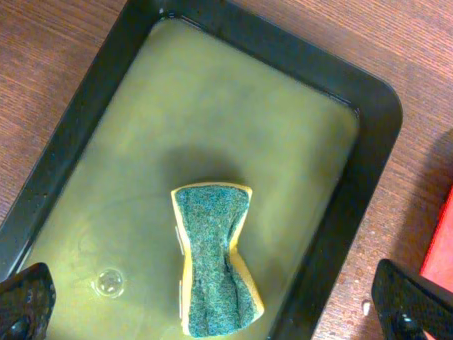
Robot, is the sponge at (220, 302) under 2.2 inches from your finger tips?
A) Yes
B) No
B)
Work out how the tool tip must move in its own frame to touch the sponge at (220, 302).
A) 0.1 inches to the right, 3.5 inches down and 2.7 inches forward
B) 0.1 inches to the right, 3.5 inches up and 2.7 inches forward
A)
